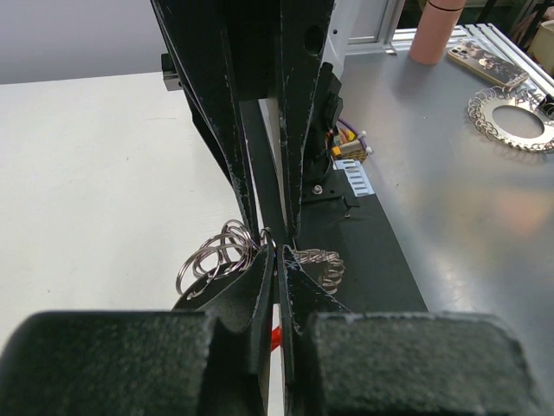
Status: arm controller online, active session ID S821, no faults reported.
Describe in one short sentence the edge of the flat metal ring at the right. Its outer edge is jagged, with many tooth-like or looped projections all around.
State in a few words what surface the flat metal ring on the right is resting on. On a shiny grey surface.
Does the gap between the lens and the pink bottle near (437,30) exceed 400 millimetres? Yes
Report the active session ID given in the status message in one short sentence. The active session ID is S821.
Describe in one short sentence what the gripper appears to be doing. The gripper appears to be handling coiled metal wire.
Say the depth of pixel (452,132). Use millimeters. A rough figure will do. 566 millimetres
